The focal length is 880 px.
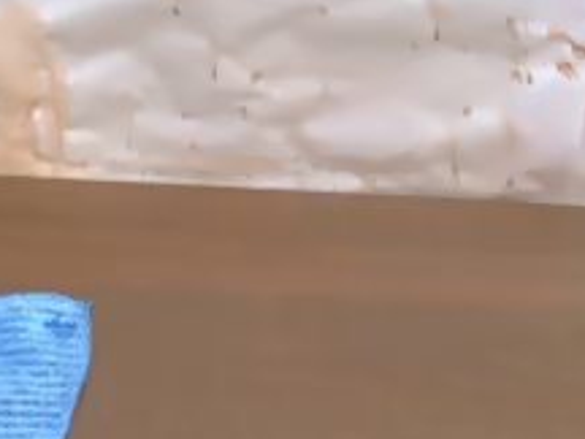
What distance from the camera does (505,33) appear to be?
60.0 centimetres

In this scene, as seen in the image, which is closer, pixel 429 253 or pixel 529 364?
pixel 529 364

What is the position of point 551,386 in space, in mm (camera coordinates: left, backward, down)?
(-126, -436, 82)

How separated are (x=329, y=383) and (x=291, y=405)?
1.01 inches

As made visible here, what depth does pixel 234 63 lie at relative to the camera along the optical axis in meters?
0.59

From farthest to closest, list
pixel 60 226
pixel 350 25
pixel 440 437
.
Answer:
pixel 350 25 → pixel 60 226 → pixel 440 437

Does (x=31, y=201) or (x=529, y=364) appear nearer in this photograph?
(x=529, y=364)

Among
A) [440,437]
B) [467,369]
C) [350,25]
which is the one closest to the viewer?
[440,437]

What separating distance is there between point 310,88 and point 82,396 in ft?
0.96

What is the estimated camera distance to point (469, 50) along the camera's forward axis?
0.60m

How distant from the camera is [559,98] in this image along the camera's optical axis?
0.62 meters

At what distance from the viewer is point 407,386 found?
422 mm

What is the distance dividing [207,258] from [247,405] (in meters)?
0.14

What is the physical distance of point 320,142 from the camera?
2.024ft

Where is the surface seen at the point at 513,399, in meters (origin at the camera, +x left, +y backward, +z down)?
(-0.105, -0.423, 0.087)

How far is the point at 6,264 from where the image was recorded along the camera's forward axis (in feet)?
1.59

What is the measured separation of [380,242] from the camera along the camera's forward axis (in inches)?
21.97

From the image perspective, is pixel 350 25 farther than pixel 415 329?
Yes

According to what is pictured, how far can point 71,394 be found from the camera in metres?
0.38

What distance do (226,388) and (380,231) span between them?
0.20 meters

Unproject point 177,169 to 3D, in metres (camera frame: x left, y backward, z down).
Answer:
(0.081, -0.616, -0.034)

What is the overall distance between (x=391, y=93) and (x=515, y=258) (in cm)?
14.0

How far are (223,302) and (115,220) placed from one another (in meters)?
0.11
